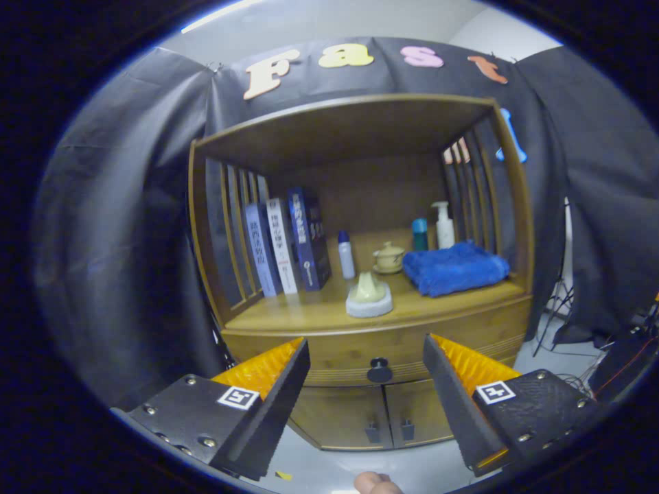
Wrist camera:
Question: In the actual world, the wooden cabinet at [362, 384] is how far from the spot at [441, 276]? Measure in cm. Roughly is fine.
Answer: 25 cm

Question: What's the distance from my viewpoint to the blue cap at [344, 237]? Measure in cm. Roughly is fine.
Answer: 56 cm

Question: How far is the spot at [245, 373] from where the picture was taken? Measure in cm. Roughly is fine.
Answer: 9 cm

